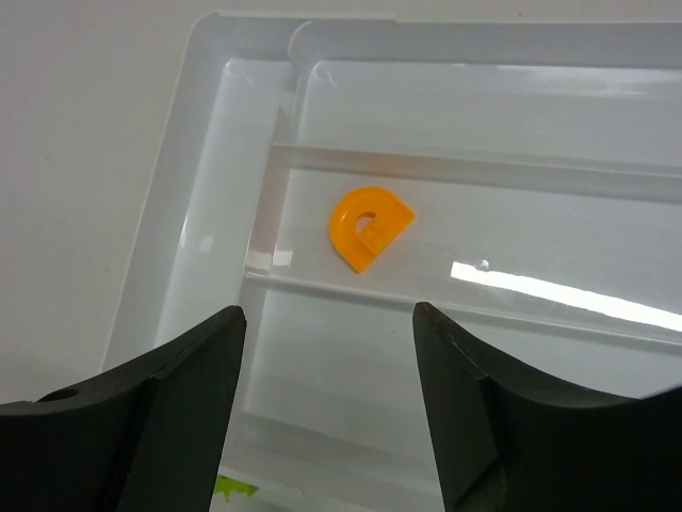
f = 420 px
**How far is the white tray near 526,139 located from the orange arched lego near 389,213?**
Roughly 3.6 in.

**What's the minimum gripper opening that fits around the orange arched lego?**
Roughly 1.9 in.

